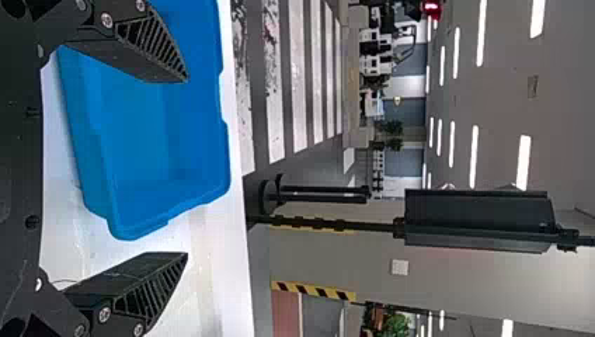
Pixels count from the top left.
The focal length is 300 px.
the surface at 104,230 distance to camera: 0.38m
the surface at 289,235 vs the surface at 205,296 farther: the surface at 289,235
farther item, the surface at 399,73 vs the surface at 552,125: the surface at 399,73
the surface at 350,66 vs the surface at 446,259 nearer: the surface at 446,259
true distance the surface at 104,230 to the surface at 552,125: 4.12m
